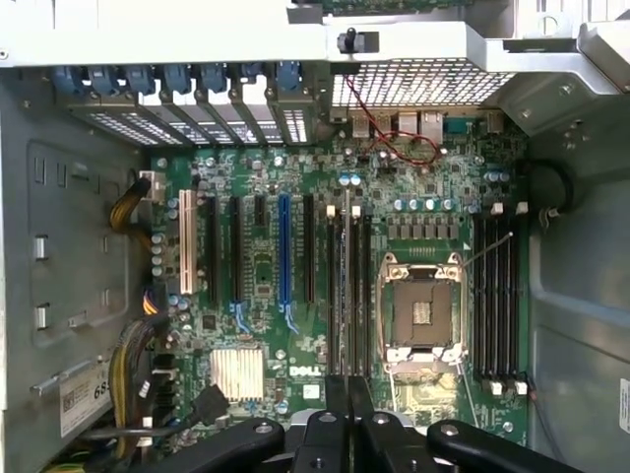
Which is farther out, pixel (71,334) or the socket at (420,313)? the socket at (420,313)
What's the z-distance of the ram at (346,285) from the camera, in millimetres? 323 mm
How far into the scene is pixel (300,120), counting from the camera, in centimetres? 25.9 cm
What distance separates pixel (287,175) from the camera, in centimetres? 33.2 cm
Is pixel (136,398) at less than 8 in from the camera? no
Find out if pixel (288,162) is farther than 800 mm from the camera no
